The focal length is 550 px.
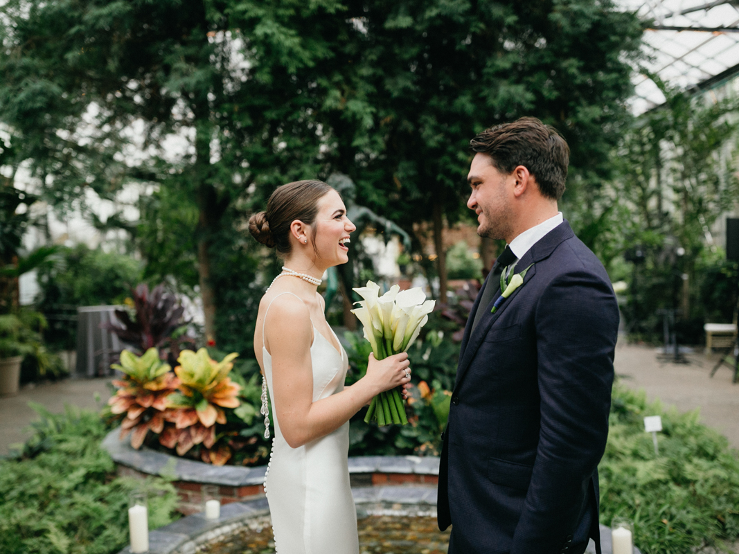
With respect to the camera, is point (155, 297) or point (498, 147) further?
point (155, 297)

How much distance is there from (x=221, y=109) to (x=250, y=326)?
2.71 meters

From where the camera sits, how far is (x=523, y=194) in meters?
1.53

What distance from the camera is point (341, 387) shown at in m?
1.83

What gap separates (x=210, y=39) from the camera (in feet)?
20.2

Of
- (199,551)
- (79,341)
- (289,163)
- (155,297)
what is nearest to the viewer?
(199,551)

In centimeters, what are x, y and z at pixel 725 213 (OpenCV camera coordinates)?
(964, -172, 1495)

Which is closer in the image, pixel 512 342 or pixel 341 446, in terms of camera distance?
pixel 512 342

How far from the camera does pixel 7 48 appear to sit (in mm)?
5843

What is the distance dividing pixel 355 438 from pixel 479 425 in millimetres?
2627

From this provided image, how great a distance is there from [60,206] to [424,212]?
14.7 ft

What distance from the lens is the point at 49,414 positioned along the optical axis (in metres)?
5.14

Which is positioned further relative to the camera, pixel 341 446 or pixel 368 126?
pixel 368 126

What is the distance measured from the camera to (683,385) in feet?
28.0

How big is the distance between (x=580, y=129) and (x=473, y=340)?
5836mm

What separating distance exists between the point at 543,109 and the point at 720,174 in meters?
9.53

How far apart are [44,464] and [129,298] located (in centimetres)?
860

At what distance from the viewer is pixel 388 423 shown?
5.76 feet

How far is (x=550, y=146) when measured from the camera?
4.90 ft

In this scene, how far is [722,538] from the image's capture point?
348 cm

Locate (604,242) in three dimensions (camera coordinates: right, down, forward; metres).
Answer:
(2.78, -0.41, 6.54)

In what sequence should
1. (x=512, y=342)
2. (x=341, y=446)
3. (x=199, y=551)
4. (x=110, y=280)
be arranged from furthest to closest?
(x=110, y=280) → (x=199, y=551) → (x=341, y=446) → (x=512, y=342)

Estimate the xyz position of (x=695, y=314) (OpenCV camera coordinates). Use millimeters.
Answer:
(7822, 905, 13237)
